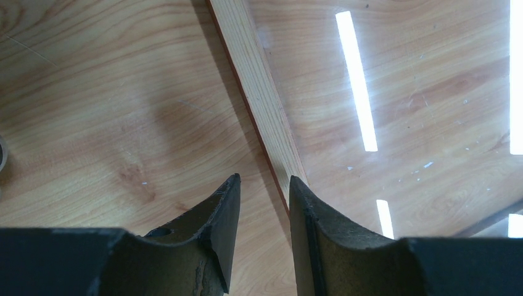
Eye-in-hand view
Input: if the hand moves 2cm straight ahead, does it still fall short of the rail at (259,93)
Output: yes
